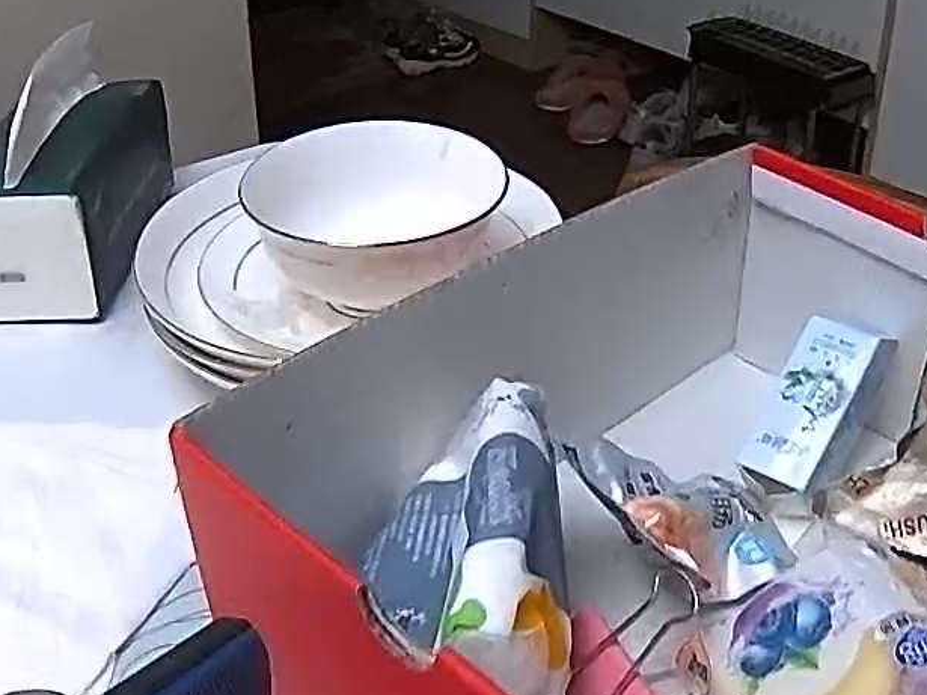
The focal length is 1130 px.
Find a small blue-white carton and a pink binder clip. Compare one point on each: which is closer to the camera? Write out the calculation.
Small blue-white carton: pixel (822, 400), depth ≈ 42.9 cm
Pink binder clip: pixel (609, 686), depth ≈ 34.4 cm
Depths: 34.4 < 42.9
Answer: pink binder clip
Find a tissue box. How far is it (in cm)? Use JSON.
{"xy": [50, 204], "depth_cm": 48.3}
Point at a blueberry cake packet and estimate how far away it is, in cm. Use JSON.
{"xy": [798, 665], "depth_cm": 32.1}
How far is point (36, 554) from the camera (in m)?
0.391
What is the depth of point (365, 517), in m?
0.378
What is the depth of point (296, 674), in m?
0.309
